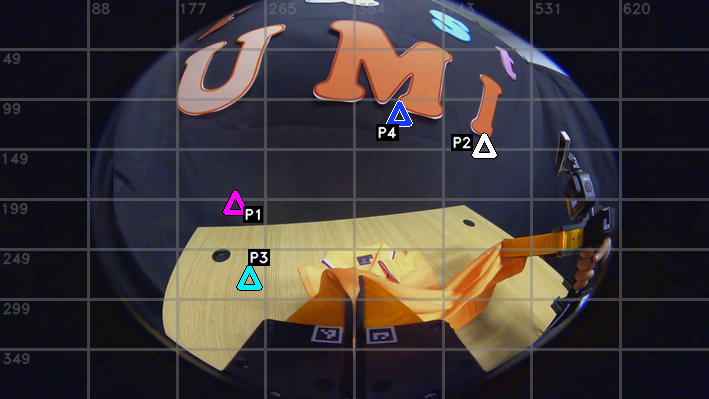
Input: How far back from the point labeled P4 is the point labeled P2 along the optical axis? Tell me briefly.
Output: Roughly 12.8 cm.
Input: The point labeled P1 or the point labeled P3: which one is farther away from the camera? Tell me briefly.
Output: The point labeled P1, I'd say.
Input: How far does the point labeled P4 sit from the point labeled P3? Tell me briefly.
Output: Looks like 58.0 cm.
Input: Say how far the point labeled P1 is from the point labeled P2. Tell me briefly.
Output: Straight line: 90.8 cm.
